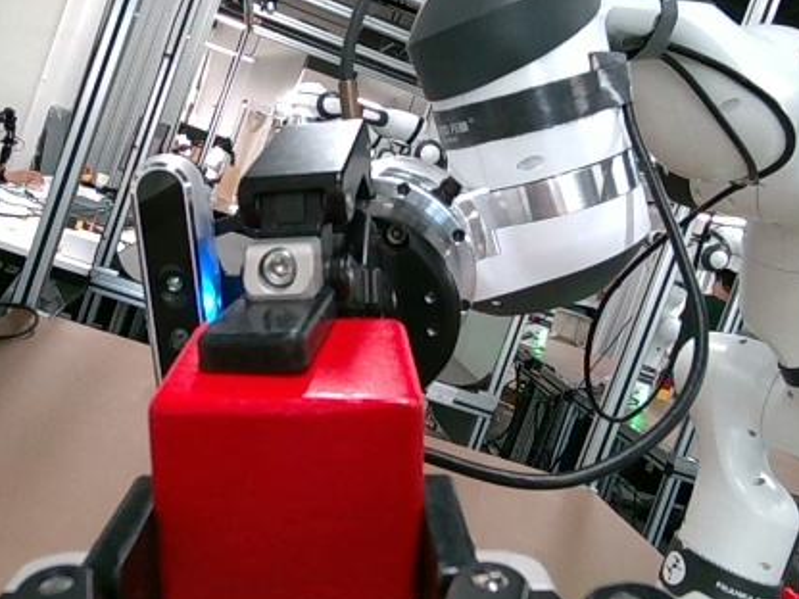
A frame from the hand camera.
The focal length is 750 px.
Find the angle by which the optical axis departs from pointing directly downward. About 84°.
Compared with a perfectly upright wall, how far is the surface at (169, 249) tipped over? About 3°.
